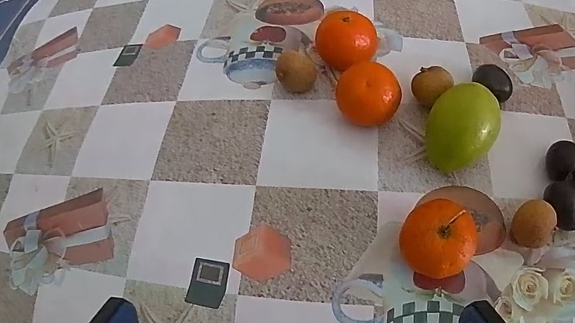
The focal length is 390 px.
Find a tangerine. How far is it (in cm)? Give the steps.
Position in the image: (366, 92)
Endpoints: (335, 93), (401, 93)
Size in the image = 401 - 335 = 66 px
Physical size: about 3.6 cm
Depth = focal length * physical size / size in the image = 390 * 3.6 / 66 = 21.3 cm
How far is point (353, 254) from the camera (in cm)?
18.8
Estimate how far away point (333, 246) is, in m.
0.192
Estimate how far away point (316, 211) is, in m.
0.201
